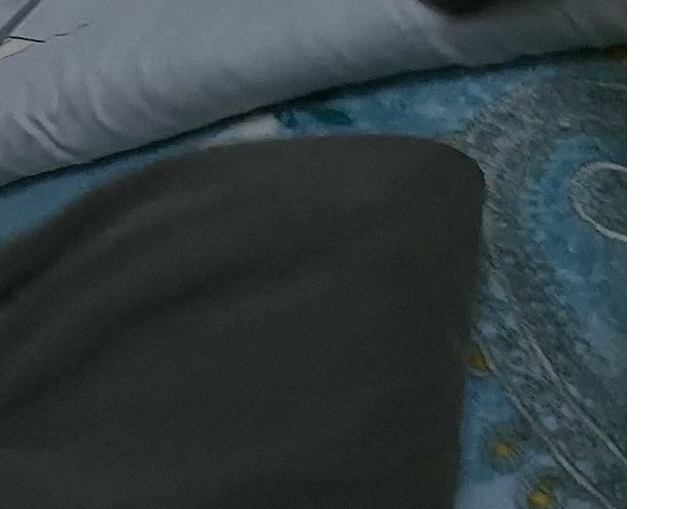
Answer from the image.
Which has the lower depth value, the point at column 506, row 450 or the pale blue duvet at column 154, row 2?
point at column 506, row 450
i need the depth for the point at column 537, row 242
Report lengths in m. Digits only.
0.251
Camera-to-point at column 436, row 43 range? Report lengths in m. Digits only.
0.292
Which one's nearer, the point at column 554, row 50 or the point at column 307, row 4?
point at column 554, row 50
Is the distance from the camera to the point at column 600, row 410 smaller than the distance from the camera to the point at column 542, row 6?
yep
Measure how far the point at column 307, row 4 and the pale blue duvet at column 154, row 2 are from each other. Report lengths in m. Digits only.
0.142
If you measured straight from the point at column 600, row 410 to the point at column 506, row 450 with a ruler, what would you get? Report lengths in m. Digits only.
0.041
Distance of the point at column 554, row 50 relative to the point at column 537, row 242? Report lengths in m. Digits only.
0.110
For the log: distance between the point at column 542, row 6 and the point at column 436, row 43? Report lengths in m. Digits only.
0.059
